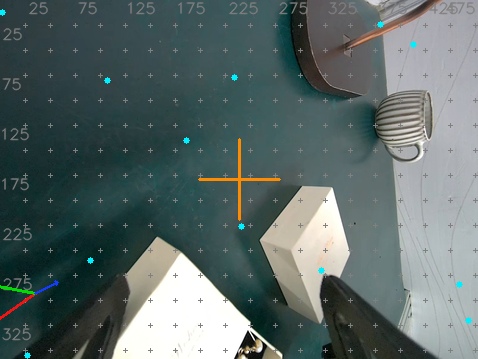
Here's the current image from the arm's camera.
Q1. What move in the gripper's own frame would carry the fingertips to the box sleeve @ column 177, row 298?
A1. Left 2.5 centimeters, down 1.1 centimeters, forward 0.3 centimeters

